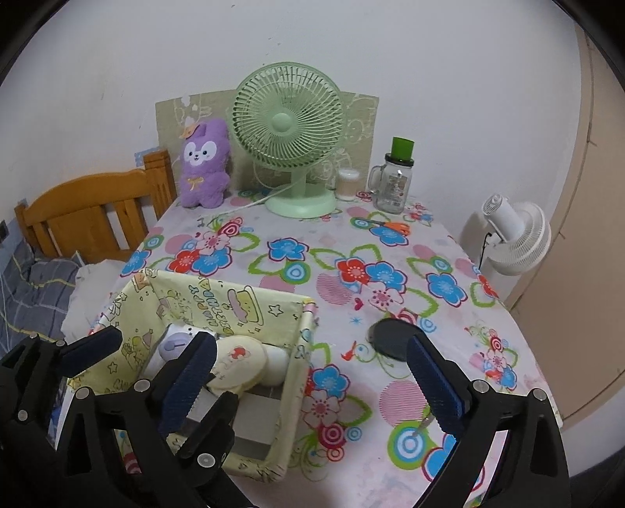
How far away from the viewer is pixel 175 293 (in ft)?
0.74

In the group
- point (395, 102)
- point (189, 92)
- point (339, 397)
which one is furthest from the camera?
point (395, 102)

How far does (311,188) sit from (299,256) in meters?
0.26

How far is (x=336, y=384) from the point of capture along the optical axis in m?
0.24

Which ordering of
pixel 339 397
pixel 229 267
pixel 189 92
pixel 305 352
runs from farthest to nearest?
pixel 189 92, pixel 229 267, pixel 339 397, pixel 305 352

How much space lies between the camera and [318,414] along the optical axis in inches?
8.39

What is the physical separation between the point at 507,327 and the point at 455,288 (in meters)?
0.12

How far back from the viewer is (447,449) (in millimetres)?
170

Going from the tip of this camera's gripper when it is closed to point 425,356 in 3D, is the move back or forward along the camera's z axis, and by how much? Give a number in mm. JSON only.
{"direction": "back", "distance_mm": 41}

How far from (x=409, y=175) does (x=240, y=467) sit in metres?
0.59

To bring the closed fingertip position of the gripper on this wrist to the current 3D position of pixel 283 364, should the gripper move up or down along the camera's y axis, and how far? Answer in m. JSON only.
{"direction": "down", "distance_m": 0.061}

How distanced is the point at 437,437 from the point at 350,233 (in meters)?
0.39

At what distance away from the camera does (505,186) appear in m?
0.66

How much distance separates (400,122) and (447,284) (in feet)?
1.50

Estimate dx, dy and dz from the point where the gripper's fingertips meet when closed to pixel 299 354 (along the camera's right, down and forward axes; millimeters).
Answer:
(-9, 26, 35)

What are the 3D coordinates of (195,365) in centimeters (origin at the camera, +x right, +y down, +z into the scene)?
(-4.7, 4.1, 8.5)

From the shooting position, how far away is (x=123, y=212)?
575mm

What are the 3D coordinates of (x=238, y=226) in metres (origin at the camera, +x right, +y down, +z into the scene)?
(-0.146, -0.083, 0.468)

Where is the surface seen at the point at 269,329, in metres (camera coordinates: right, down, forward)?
(-0.040, 0.061, 0.232)

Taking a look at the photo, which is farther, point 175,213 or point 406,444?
point 175,213

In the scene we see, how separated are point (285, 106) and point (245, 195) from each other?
0.991 ft

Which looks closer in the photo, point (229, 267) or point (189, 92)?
point (229, 267)

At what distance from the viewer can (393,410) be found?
0.21m

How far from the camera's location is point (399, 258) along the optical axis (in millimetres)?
419

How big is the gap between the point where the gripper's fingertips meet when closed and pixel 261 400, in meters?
0.11

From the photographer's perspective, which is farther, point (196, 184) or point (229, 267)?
point (196, 184)

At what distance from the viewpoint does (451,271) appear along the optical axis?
0.40m
